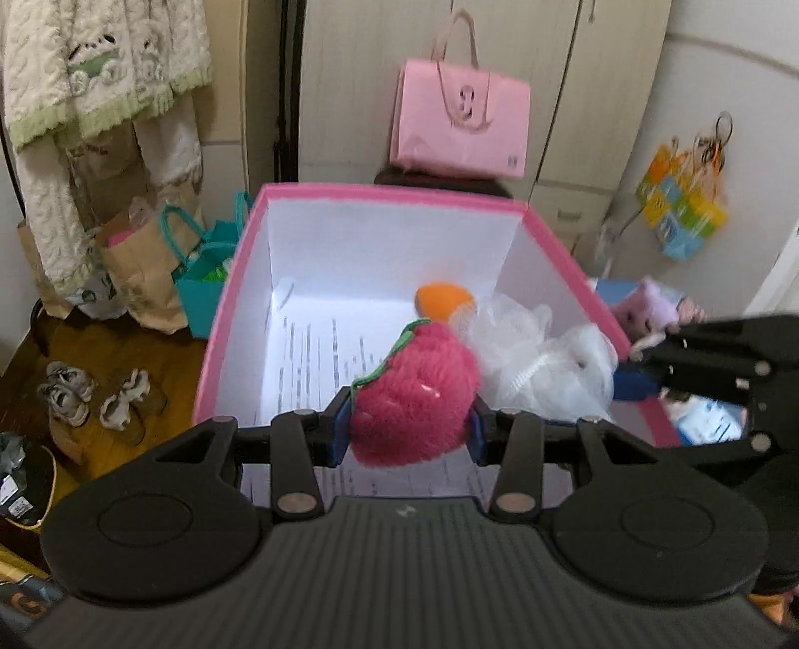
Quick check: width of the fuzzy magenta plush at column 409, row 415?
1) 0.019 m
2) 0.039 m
2
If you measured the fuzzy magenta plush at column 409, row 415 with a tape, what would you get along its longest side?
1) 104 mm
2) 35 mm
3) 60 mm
3
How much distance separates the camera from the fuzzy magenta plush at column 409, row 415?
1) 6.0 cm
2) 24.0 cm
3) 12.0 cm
3
